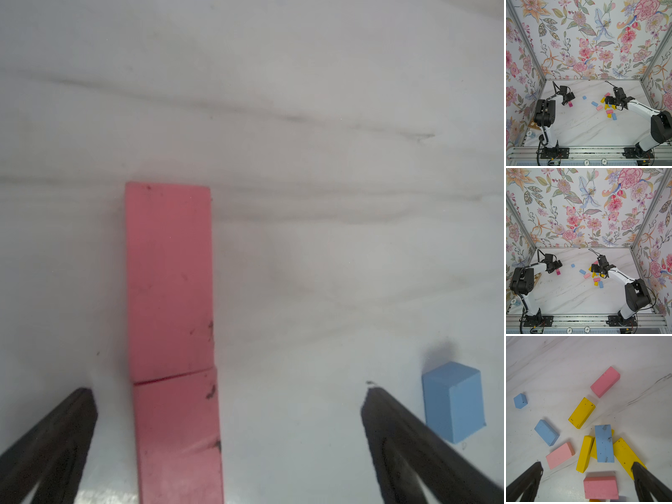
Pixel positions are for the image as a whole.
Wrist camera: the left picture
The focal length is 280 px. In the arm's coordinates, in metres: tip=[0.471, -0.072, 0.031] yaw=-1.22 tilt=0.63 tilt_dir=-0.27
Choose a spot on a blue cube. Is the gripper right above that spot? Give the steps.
Blue cube: pixel (452, 403)
Where the gripper would land: (224, 397)
Gap right in the image ≈ 0.130 m
Gap up in the image ≈ -0.027 m
Image right, in the arm's axes = (cos(yaw), sin(yaw)) = (cos(-1.22), sin(-1.22)) = (0.344, -0.939)
Image up, in the arm's axes = (-sin(yaw), cos(yaw)) = (0.939, 0.344)
Move = gap right × image right + gap up × image up = 0.130 × (0.344, -0.939) + (-0.027) × (0.939, 0.344) = (0.019, -0.131) m
Goal = tip + move = (0.471, -0.072) + (0.019, -0.131) = (0.490, -0.203) m
Length of the move = √(0.019² + (-0.131)²) = 0.132 m
Lined up (within 0.02 m)? 0.132 ≥ 0.02, so no
